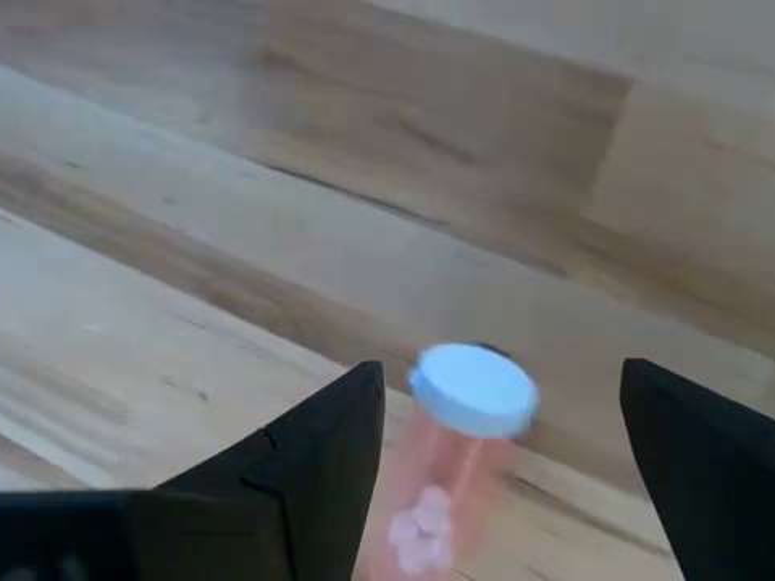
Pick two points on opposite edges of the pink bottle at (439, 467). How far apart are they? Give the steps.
Actual size ≈ 2.8 cm
Edge pixels: (401, 456), (500, 485)
Size in pixels = √((500 - 401)² + (485 - 456)²) = 103 px
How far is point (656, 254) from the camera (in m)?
0.113
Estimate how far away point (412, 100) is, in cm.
12.1
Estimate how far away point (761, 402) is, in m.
0.113
